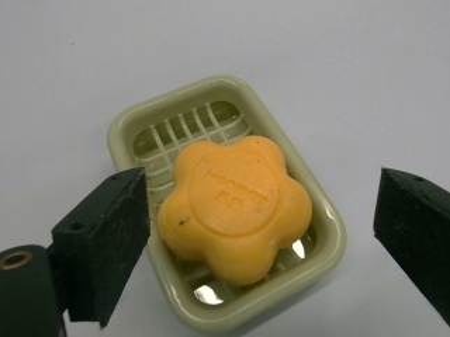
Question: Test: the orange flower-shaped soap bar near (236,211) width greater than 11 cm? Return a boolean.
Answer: false

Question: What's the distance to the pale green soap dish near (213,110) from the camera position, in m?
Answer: 0.185 m

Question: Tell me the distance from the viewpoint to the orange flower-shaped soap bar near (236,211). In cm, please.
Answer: 11.7 cm

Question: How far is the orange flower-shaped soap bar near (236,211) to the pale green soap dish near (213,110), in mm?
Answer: 86 mm

